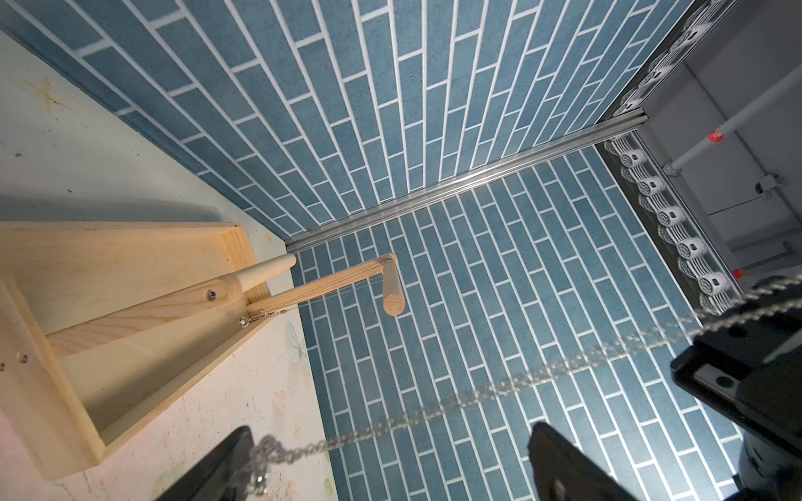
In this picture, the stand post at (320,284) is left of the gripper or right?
From what I can see, left.
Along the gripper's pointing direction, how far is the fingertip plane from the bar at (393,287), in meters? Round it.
Roughly 0.15 meters.
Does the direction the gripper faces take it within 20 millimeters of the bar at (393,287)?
no
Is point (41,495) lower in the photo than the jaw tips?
Yes.
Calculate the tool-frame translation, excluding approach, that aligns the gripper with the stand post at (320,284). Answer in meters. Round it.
You'd move 0.10 meters left and 0.11 meters down.
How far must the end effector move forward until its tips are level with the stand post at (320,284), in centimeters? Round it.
Still 29 centimeters.
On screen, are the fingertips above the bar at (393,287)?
No.
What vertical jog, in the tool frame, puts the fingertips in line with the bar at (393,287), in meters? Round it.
Go 0.04 meters down.
